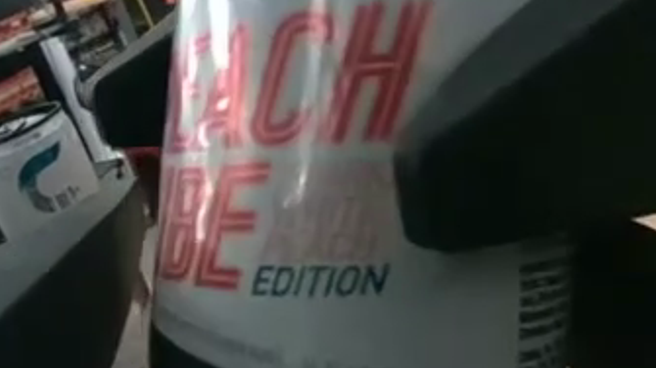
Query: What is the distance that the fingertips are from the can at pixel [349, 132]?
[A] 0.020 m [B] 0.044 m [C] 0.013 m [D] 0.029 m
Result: [B]
